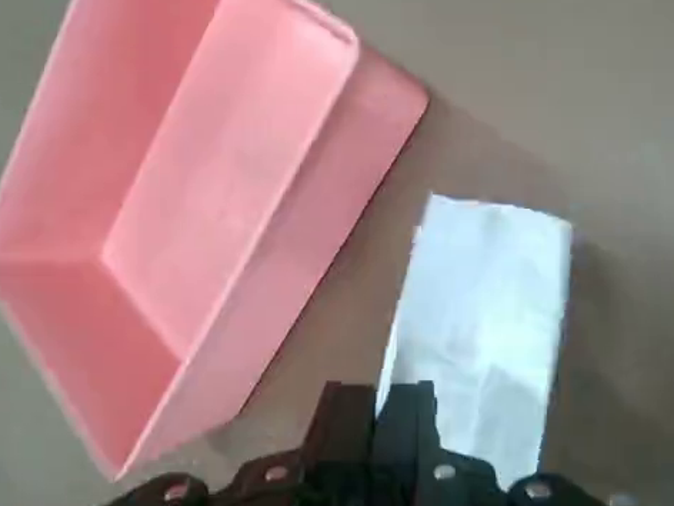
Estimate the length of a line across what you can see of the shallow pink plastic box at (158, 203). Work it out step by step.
Actual span ≈ 25.1 cm
Edge pixels: (25, 121), (309, 296)
Span in pixels = √((309 - 25)² + (296 - 121)²) = 334 px
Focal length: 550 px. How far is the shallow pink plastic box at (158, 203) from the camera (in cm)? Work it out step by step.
Depth = focal length × actual span / span in pixels = 550 × 25.1 / 334 = 41.3 cm
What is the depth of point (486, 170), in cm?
34.9
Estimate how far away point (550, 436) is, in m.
0.327
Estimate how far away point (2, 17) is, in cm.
62.4
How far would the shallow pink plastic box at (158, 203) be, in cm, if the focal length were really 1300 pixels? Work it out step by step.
Depth = focal length × actual span / span in pixels = 1300 × 25.1 / 334 = 97.7 cm
